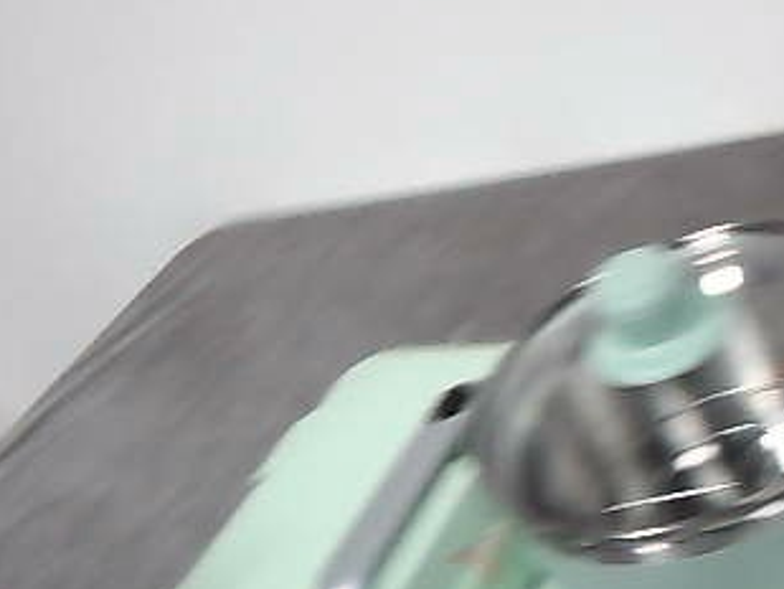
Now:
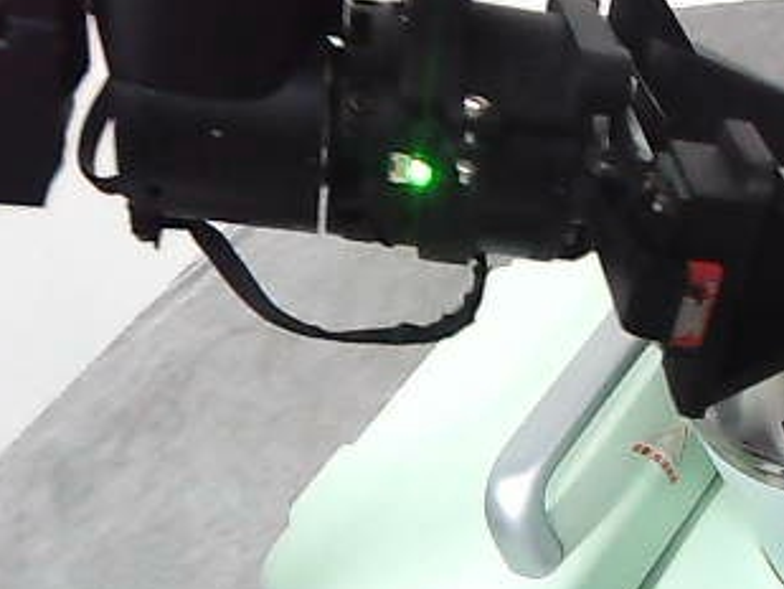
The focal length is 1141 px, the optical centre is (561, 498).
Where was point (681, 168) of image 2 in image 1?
moved
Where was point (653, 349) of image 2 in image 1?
[461, 464]
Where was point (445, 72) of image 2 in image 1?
moved
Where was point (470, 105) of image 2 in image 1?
moved
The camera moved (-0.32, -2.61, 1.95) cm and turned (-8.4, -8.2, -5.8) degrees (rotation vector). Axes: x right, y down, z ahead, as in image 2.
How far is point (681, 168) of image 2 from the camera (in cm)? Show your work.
Same point in image 1: it moved, so can't triangulate
Depth by eye ~ 27.7 cm
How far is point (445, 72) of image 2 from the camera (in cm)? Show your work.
Same point in image 1: it moved, so can't triangulate
Depth by eye ~ 26.4 cm
